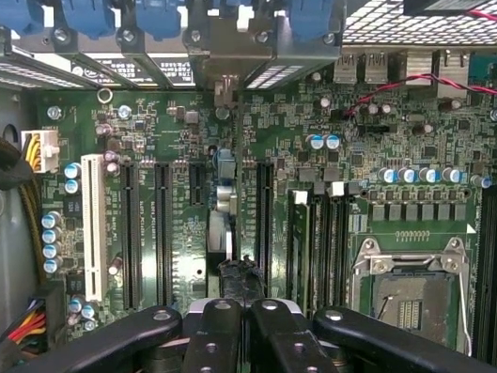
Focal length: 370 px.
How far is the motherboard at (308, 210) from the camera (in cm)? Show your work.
Physical size ≈ 27.4 cm
Edges: (43, 201), (483, 216)
Apparent size = √((483 - 43)² + (216 - 201)²) = 440 px
Distance from the camera = focal length × physical size / apparent size = 370 × 27.4 / 440 = 23.0 cm
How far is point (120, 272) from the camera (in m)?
0.227
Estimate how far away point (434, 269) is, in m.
0.233
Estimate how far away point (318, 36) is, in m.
0.108
